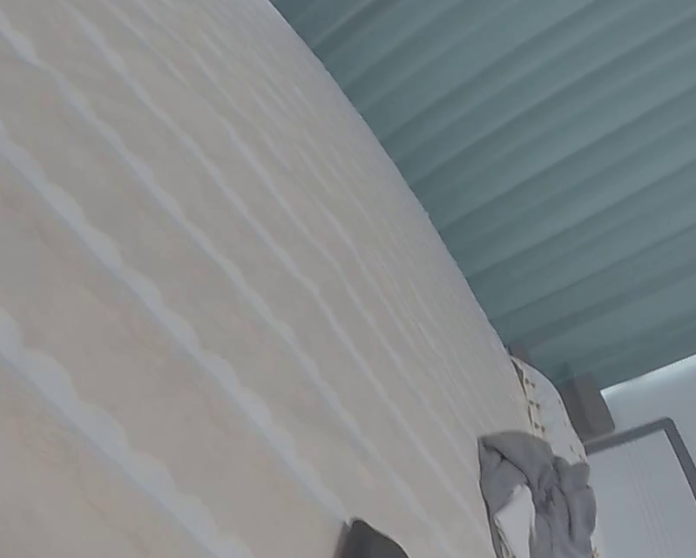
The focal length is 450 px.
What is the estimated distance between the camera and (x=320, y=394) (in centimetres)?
30.7

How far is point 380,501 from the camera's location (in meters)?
0.309

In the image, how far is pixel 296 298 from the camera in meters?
0.348

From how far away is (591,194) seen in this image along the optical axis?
1.596m

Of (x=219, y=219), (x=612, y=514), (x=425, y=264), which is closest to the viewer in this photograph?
(x=219, y=219)

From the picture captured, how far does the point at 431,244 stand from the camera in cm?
113.7

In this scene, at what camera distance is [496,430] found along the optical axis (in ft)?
2.676

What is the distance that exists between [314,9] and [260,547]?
166.1 cm

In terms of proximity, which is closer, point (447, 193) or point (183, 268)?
point (183, 268)

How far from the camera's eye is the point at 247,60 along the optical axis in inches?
24.25

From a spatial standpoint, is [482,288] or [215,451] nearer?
[215,451]

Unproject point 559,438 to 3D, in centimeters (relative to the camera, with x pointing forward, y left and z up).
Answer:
(120.1, -60.2, -39.5)

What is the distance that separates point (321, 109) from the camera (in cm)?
84.9

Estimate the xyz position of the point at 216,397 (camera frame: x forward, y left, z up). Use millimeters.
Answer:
(215, 65, -58)

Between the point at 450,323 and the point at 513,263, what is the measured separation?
38.54 inches

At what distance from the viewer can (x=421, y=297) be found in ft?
2.383

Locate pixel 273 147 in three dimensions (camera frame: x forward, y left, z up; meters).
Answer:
(0.487, 0.073, 0.140)

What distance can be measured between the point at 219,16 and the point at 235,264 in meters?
0.535

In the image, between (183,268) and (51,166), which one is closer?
(51,166)

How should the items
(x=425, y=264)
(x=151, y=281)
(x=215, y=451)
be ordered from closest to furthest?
(x=215, y=451)
(x=151, y=281)
(x=425, y=264)

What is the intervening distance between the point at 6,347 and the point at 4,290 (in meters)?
0.026

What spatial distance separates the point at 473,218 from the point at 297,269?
1.419 meters

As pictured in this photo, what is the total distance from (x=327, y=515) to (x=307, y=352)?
0.379ft
